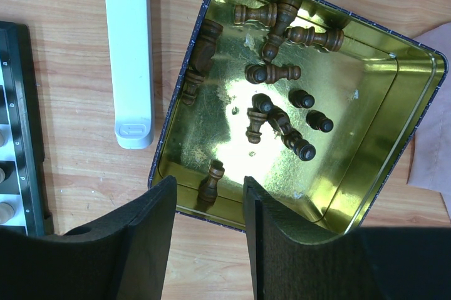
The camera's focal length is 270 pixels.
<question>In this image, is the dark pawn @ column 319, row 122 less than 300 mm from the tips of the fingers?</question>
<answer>Yes.</answer>
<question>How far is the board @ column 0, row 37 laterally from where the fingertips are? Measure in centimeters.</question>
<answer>Estimate: 15.7 cm to the left.</answer>
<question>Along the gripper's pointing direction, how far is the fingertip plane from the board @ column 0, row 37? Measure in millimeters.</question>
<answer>I'd say 108 mm.</answer>
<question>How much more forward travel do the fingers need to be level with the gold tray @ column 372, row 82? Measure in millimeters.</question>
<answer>Estimated 111 mm.</answer>
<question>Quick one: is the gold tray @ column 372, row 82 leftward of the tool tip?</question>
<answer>No.</answer>
